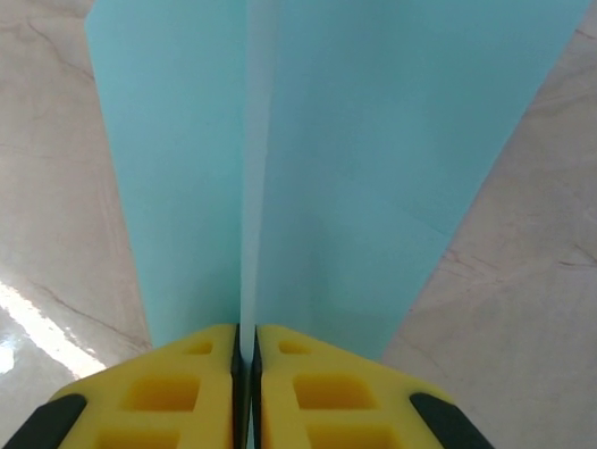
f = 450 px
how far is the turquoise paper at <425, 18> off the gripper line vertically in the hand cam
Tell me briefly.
A correction of 0.061 m up.
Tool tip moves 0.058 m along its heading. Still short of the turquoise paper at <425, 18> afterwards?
No.
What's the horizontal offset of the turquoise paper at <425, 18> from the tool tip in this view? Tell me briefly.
0.040 m to the right, approximately.
